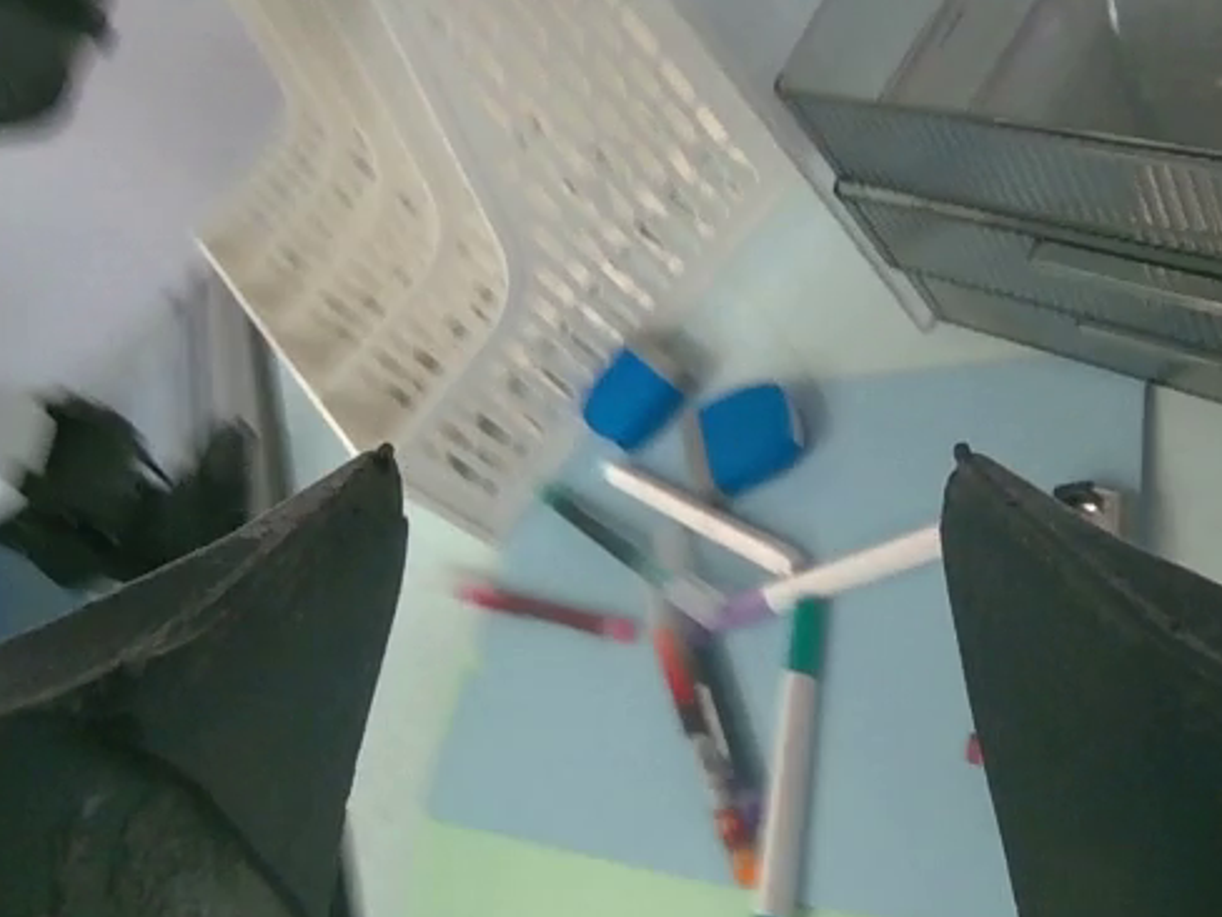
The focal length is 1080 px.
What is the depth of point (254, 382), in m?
0.773
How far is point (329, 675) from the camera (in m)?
0.115
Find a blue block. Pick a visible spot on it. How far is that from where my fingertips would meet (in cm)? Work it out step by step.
Where the fingertips would meet: at (671, 471), depth ~ 14.9 cm
Blue block: at (749, 422), depth ~ 48.4 cm
Ahead = object depth - fingertip depth = 48.4 - 14.9 = 33.5 cm
Right of the fingertips ~ 3.2 cm
Down from the fingertips ~ 1.6 cm
Total distance = sqrt(ahead**2 + right**2 + down**2) = sqrt(33.5**2 + 3.2**2 + 1.6**2) = 33.7 cm
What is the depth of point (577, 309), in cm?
53.2
